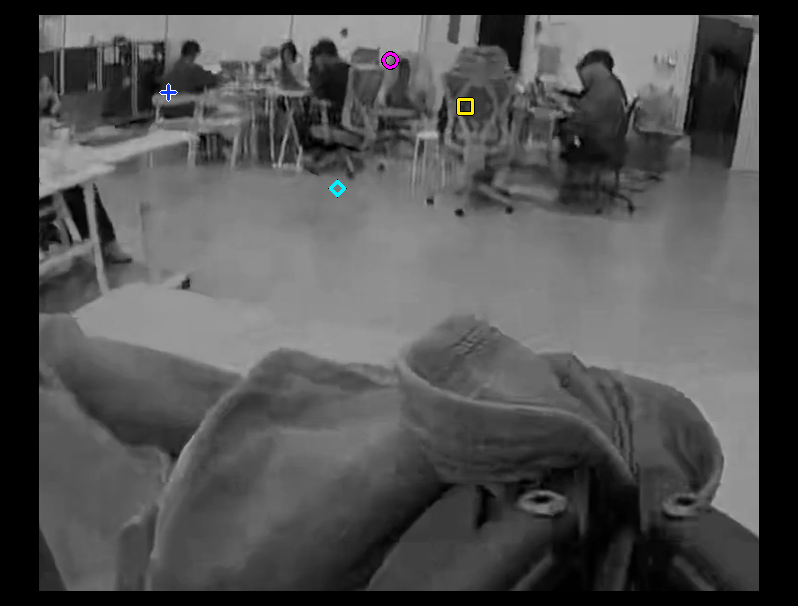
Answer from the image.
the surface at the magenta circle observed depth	566 cm.
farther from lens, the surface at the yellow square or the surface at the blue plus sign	The surface at the blue plus sign.
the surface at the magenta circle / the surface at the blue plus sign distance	247 cm.
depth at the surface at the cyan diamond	453 cm.
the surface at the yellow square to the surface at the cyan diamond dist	146 cm.
